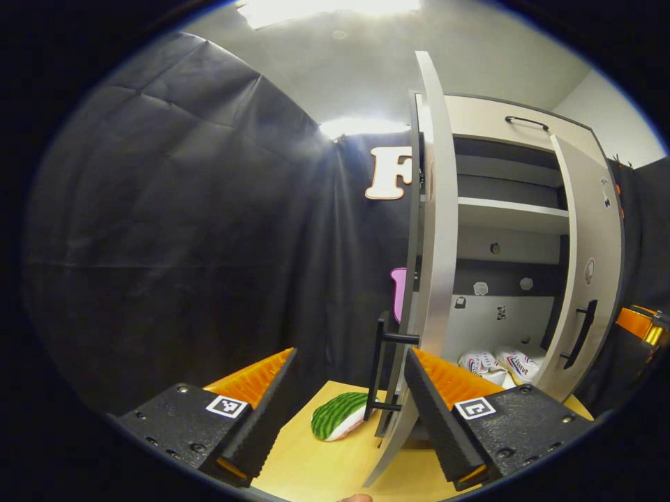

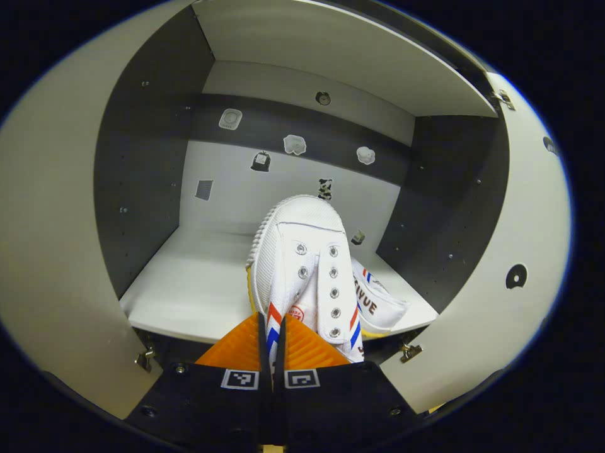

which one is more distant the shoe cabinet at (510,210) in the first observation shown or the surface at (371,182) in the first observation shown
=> surface at (371,182) in the first observation shown
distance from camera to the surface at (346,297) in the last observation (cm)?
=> 15.0
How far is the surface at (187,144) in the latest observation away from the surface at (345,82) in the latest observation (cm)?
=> 29.2
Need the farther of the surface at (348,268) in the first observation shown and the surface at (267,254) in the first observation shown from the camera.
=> surface at (348,268) in the first observation shown
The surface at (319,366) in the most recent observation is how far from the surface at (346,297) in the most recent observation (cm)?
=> 8.1
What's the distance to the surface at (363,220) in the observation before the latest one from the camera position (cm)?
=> 100.3
